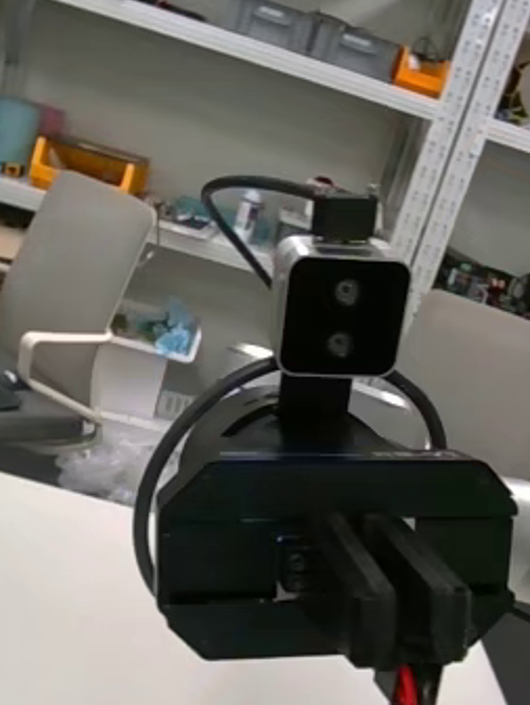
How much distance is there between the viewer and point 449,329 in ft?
6.478

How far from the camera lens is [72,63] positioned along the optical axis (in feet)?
9.228

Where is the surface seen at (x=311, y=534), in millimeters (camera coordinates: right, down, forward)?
(14, 56, 248)

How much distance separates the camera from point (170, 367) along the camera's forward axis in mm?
2820

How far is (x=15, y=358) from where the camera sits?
199.6 cm

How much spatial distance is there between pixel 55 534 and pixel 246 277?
6.514 ft

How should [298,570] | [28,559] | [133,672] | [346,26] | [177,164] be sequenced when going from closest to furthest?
1. [298,570]
2. [133,672]
3. [28,559]
4. [346,26]
5. [177,164]

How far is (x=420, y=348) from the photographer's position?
77.44 inches

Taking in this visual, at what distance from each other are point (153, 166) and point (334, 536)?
276.7 cm

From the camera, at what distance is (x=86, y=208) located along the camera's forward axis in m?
2.069

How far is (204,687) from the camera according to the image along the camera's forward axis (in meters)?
0.737

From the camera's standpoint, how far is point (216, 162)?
2878mm

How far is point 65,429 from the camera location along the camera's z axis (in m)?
1.934

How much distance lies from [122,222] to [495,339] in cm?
92.2

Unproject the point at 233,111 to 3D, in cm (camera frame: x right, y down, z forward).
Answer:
(-10.3, -78.6, 283.9)

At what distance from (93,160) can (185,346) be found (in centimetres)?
64.1

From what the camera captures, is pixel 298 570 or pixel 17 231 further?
pixel 17 231

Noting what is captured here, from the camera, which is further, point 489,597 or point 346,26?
point 346,26

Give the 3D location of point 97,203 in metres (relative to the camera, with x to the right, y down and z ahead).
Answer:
(-0.405, -0.354, 2.058)

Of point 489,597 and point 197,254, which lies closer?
point 489,597

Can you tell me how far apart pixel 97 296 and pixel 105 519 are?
1.028 m

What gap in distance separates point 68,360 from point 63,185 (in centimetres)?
51.2

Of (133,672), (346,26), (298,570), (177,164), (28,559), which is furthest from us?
(177,164)
